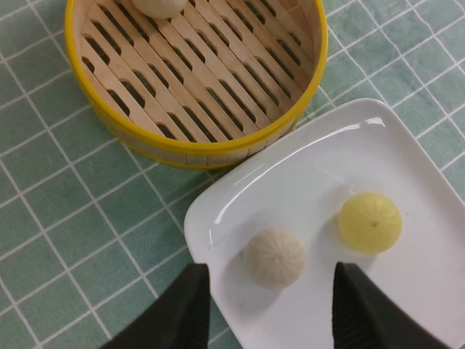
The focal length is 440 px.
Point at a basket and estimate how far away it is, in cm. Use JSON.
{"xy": [198, 80], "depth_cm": 40.2}
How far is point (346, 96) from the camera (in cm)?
44.4
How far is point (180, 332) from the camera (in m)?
0.08
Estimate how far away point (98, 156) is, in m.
0.40
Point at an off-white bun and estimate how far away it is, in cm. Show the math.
Position in the image: (273, 255)
Edge pixels: (253, 237), (296, 280)
Apparent span = √((296 − 253)² + (280 − 237)²) = 61 px
Physical span ≈ 5.0 cm
Depth = focal length × physical span / apparent span = 440 × 5.0 / 61 = 36.1 cm
